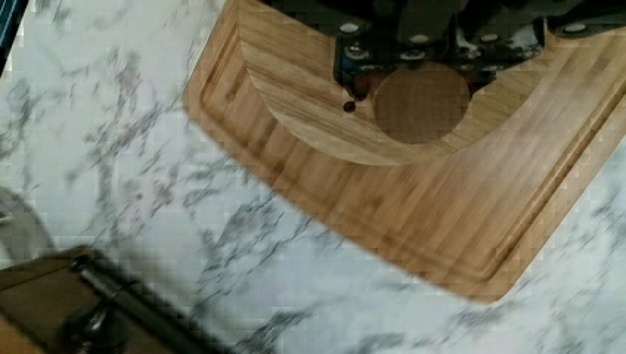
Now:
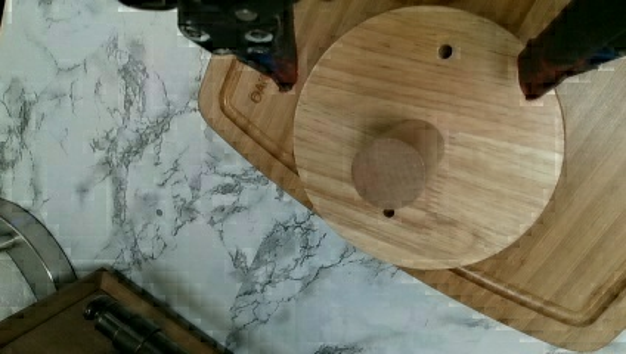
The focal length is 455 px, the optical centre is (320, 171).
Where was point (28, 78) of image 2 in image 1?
[34, 79]
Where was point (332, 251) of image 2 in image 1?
[288, 228]
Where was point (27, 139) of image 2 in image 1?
[25, 132]
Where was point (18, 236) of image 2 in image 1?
[8, 216]
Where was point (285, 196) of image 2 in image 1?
[250, 182]
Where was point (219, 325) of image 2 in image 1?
[186, 299]
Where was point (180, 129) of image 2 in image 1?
[165, 124]
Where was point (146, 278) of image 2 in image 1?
[123, 254]
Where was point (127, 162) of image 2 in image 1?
[115, 153]
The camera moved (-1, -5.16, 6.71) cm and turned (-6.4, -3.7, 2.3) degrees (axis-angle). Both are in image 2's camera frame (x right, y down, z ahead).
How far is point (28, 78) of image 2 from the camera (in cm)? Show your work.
In image 1: (34, 79)
Lens distortion: small
With the camera's turn undone = (34, 79) rotated by (6.4, 3.7, -2.3) degrees = (62, 40)
Disparity in y = 40 - 78 = -38 px
Pixels from centre = 40 - 171 = -131 px
Depth = (focal length * move down - pixels from centre * move ahead) / disparity = (455 * (-5.16) - (-131) * 6.71) / (-38) = (-2347.8 - (-879.01)) / (-38) = -1468.79 / (-38) = 38.7 cm
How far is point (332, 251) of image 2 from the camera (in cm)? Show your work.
In image 1: (288, 228)
Lens distortion: small
With the camera's turn undone = (288, 228) rotated by (6.4, 3.7, -2.3) degrees = (319, 177)
Disparity in y = 177 - 251 = -74 px
Pixels from centre = 177 - 171 = 6 px
Depth = (focal length * move down - pixels from centre * move ahead) / disparity = (455 * (-5.16) - 6 * 6.71) / (-74) = (-2347.8 - 40.26) / (-74) = -2388.06 / (-74) = 32.3 cm
